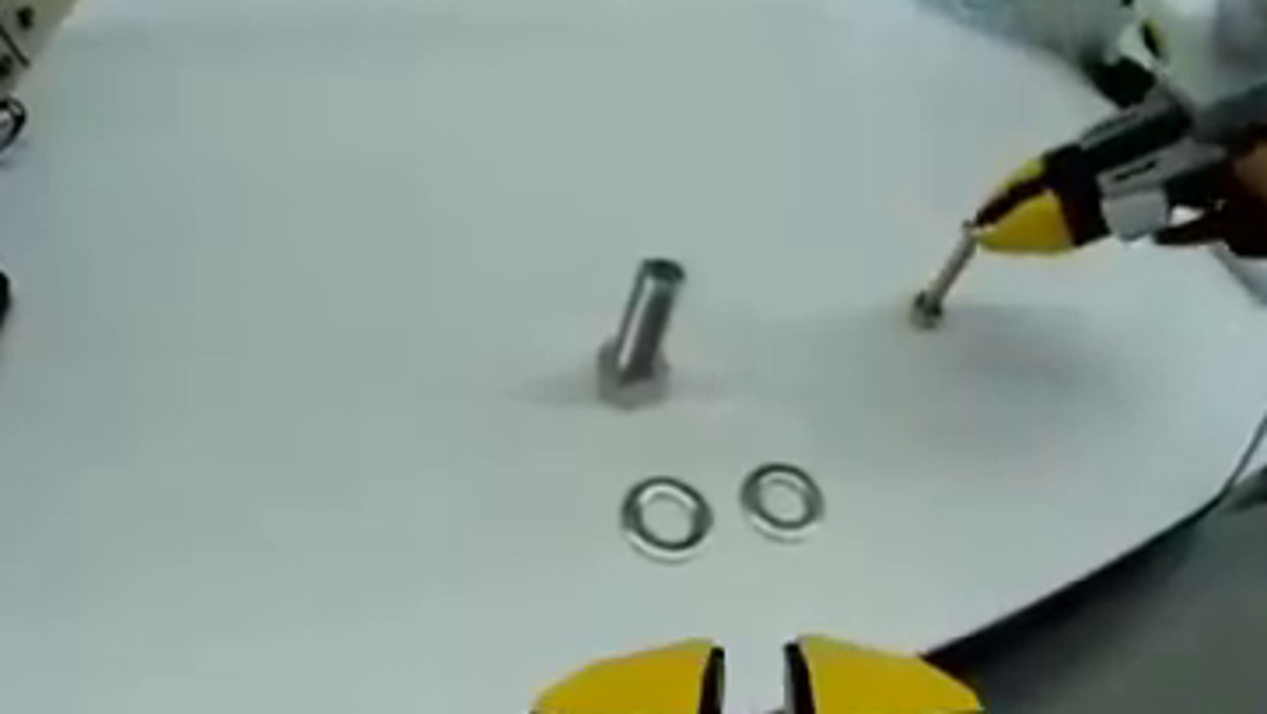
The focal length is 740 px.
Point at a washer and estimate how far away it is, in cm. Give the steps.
Position in the image: (761, 477)
Opposite edges: (752, 472), (811, 531)
Span in pixels = √((811 − 752)² + (531 − 472)²) = 83 px
True span ≈ 3.6 cm
Distance = focal length × true span ÷ span in pixels = 740 × 3.6 ÷ 83 = 32.1 cm
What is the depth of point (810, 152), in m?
0.515
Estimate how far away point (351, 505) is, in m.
0.243
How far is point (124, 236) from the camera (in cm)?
27.7
